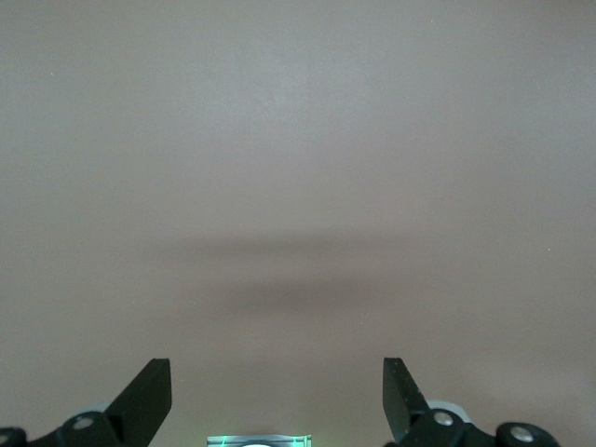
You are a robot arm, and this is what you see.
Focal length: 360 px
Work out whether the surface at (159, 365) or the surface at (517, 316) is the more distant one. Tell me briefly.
The surface at (517, 316).
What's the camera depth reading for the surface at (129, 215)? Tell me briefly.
57.6 cm or so.
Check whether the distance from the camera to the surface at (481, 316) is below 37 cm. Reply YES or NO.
NO
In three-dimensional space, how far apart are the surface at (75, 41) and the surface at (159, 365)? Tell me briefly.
roughly 56.0 cm
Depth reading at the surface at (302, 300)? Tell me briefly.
About 61.8 cm from the camera.
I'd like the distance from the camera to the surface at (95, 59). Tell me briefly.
Depth: 52.4 cm.
